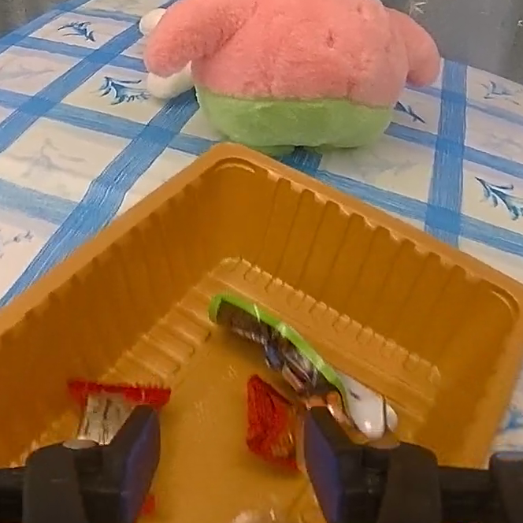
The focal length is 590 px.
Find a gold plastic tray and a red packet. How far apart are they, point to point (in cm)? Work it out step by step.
Gold plastic tray: pixel (59, 290), depth ~ 27.0 cm
Red packet: pixel (268, 420), depth ~ 28.0 cm
Gap across the image ~ 11.8 cm
Depth gap = 28.0 - 27.0 = 1.0 cm
Total distance = sqrt(gap across the image**2 + depth gap**2) = sqrt(11.8**2 + 1.0**2) = 11.8 cm
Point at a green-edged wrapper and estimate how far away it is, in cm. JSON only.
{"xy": [280, 349], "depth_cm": 30.2}
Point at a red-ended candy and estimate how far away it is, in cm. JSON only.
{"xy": [110, 404], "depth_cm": 26.9}
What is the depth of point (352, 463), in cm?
10.2
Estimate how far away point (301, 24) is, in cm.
36.7
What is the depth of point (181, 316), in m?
0.34
